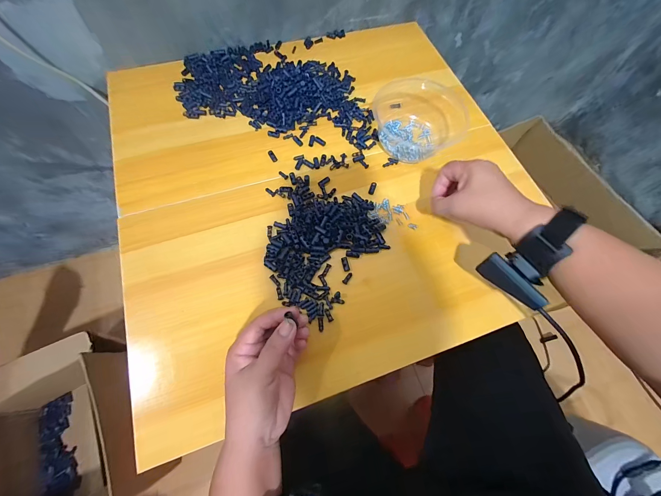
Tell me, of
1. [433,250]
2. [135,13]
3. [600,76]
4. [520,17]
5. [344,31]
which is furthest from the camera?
[600,76]

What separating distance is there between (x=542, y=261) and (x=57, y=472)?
109.5 centimetres

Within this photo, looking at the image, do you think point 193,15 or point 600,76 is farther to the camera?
point 600,76

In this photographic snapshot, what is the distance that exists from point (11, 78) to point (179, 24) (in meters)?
0.278

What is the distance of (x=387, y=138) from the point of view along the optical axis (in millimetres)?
447

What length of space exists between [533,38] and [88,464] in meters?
1.544

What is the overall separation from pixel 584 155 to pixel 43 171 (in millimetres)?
1739

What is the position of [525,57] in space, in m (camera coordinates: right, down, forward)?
(0.548, -0.536, 0.791)

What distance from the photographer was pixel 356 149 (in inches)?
17.38

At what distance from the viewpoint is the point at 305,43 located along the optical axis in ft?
1.772

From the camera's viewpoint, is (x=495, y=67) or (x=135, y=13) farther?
(x=495, y=67)

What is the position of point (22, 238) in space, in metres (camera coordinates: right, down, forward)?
(-0.825, -0.026, 0.750)

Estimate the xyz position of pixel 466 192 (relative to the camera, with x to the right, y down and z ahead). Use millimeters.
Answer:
(146, -59, 302)

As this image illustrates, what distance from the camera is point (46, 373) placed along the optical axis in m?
0.674

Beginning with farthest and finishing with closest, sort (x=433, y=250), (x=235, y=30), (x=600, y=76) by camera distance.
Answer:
(x=600, y=76)
(x=235, y=30)
(x=433, y=250)

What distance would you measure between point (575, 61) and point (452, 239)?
38.66 inches

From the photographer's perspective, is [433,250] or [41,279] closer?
[433,250]

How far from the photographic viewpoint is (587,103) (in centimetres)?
101.3

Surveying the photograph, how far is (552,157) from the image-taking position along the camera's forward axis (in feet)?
2.697

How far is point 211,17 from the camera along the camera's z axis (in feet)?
1.574

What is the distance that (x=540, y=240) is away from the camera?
0.260 meters

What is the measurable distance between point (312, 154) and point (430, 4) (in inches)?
17.77

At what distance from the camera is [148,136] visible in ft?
1.435
